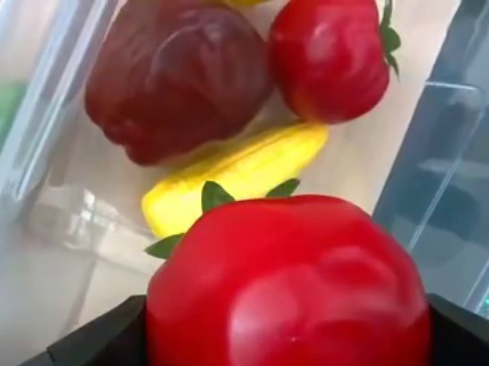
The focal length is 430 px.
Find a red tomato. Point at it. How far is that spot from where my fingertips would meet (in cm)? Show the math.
Where the fingertips would meet: pixel (286, 318), depth ~ 11.0 cm
Red tomato: pixel (289, 321), depth ~ 7.9 cm
Ahead = object depth - fingertip depth = 7.9 - 11.0 = -3.1 cm
Right of the fingertips ~ -0.2 cm
Down from the fingertips ~ -0.5 cm
Distance = sqrt(ahead**2 + right**2 + down**2) = sqrt((-3.1)**2 + (-0.2)**2 + (-0.5)**2) = 3.1 cm
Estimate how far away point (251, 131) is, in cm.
25.1
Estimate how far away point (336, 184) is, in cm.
31.3
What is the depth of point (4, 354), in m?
0.258
